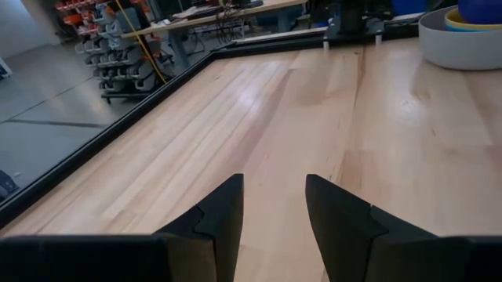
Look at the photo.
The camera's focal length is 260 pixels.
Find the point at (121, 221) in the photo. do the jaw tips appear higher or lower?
In the photo, the jaw tips appear higher than the point at (121, 221).

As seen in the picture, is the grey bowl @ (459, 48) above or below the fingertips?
In the picture, the grey bowl @ (459, 48) is above the fingertips.

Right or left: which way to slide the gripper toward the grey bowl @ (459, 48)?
right

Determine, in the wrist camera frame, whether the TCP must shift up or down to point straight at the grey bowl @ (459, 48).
Head up to aim at the grey bowl @ (459, 48).

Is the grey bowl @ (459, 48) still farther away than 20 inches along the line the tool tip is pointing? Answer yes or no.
No.

